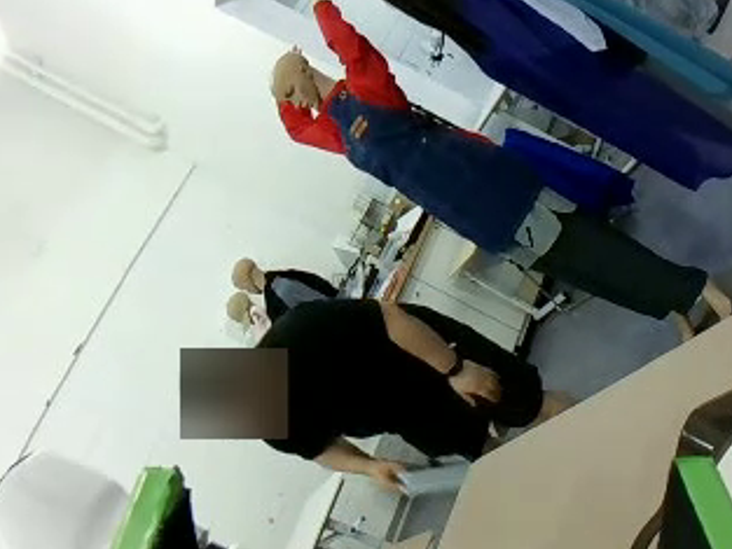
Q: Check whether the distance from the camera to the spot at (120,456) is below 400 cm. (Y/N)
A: N
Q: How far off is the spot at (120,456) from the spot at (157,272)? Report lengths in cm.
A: Just about 118.7 cm.
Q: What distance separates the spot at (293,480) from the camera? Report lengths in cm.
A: I'd say 511.8 cm.
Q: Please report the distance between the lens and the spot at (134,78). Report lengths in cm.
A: It's 516.8 cm away.
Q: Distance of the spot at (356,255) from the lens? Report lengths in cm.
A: Roughly 503.5 cm.
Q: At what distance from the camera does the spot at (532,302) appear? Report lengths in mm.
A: That's 4728 mm.
